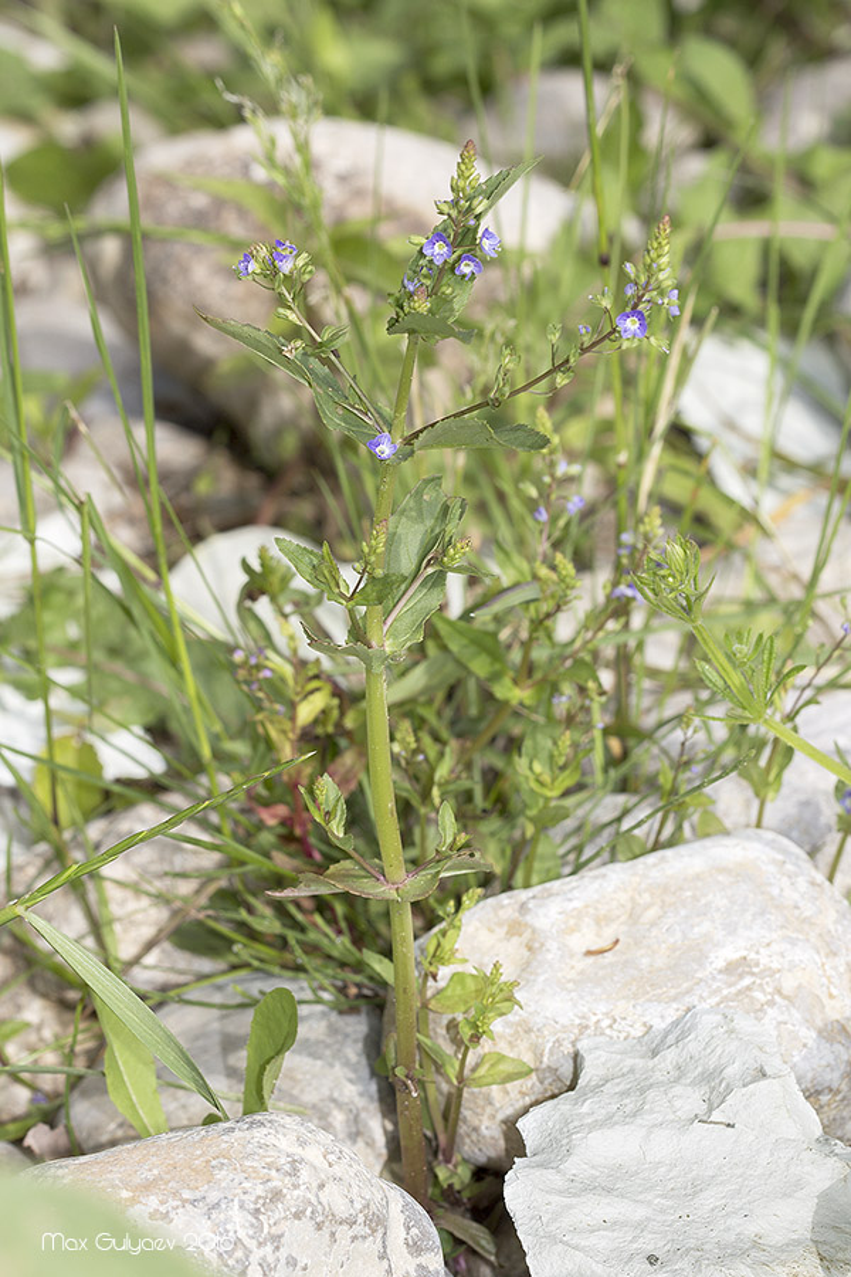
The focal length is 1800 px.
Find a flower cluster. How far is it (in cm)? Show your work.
Pixel: (450, 246)
Opposite edges: (420, 312), (474, 146)
Span in the image = sqrt((474 - 420)^2 + (312 - 146)^2) = 175 px
Physical span: about 3.2 cm
Distance = focal length * physical span / span in the image = 1800 * 3.2 / 175 = 32.9 cm
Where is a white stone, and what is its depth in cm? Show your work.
Pixel: (301, 1083)
Opposite edges: (74, 1091), (372, 1066)
Span in the image = sqrt((372 - 74)^2 + (1091 - 1066)^2) = 299 px
Physical span: about 7.1 cm
Distance = focal length * physical span / span in the image = 1800 * 7.1 / 299 = 42.7 cm
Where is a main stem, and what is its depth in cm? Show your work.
Pixel: (393, 840)
Opposite edges: (407, 344), (421, 1202)
Span in the image = sqrt((421 - 407)^2 + (1202 - 344)^2) = 858 px
Physical span: about 17.3 cm
Distance = focal length * physical span / span in the image = 1800 * 17.3 / 858 = 36.3 cm
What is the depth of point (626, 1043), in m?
0.398
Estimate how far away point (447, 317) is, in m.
0.332
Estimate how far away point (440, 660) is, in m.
0.444
